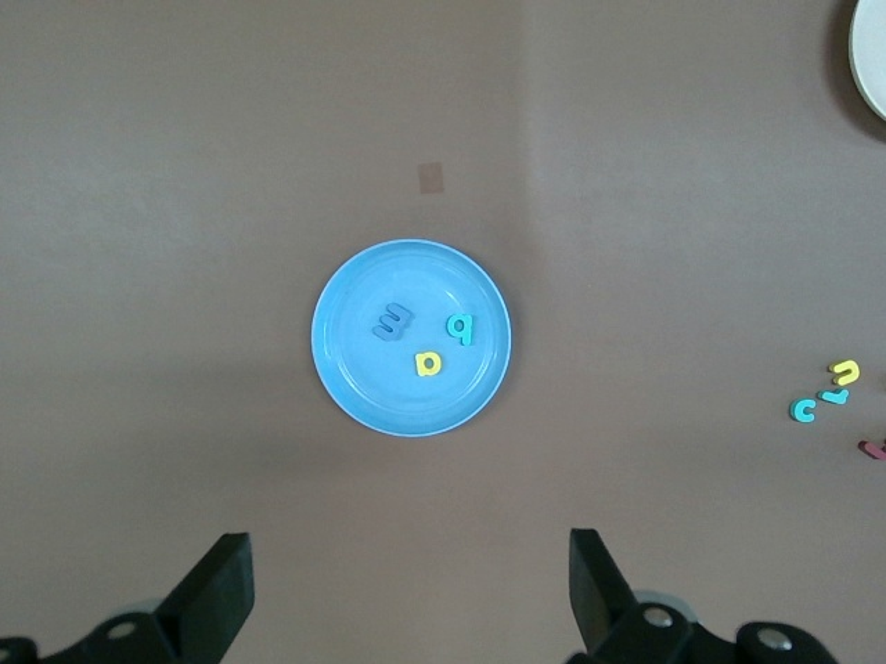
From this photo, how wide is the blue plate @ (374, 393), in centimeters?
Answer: Around 20 centimeters, I'd say.
